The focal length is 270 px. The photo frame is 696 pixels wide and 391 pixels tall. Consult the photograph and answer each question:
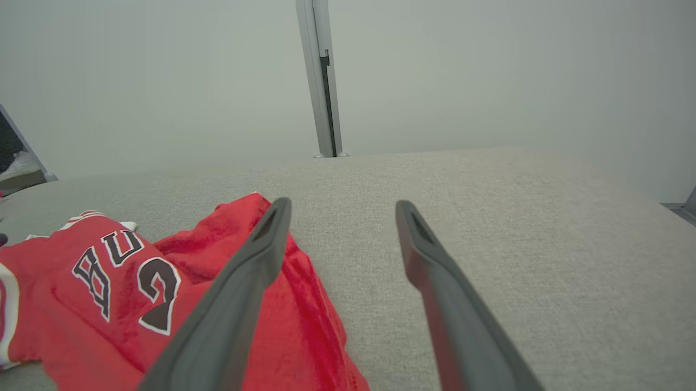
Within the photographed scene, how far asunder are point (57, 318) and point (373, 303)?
229 mm

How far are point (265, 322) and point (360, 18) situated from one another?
0.605 m

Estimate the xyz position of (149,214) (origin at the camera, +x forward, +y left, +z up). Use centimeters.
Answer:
(32.3, 24.3, -2.8)

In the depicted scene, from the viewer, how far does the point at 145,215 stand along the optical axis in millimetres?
322

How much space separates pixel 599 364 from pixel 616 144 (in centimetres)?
75.6

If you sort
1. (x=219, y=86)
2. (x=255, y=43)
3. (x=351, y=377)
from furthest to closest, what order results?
(x=219, y=86)
(x=255, y=43)
(x=351, y=377)

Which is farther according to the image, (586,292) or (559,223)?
(559,223)

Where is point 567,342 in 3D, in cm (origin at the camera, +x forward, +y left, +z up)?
(16.2, -14.1, -9.7)

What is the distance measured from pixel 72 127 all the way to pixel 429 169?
102.1 cm

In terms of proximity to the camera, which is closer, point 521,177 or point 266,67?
point 521,177

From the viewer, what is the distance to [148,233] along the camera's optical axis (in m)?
0.287

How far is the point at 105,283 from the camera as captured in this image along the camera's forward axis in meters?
0.189

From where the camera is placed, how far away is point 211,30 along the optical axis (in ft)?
1.940

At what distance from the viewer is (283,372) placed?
152 millimetres

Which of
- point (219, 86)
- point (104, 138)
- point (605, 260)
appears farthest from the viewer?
point (104, 138)

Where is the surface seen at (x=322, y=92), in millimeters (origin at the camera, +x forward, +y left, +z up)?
(652, 59, 244)

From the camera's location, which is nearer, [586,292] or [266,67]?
[586,292]

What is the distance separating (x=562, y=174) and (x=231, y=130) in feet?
2.351

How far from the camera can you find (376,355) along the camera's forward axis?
16.7cm

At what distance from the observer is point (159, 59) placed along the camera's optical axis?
2.075 feet

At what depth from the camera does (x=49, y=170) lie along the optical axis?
85.2 cm

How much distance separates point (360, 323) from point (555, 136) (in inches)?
28.68

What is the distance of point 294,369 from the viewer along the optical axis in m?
0.152
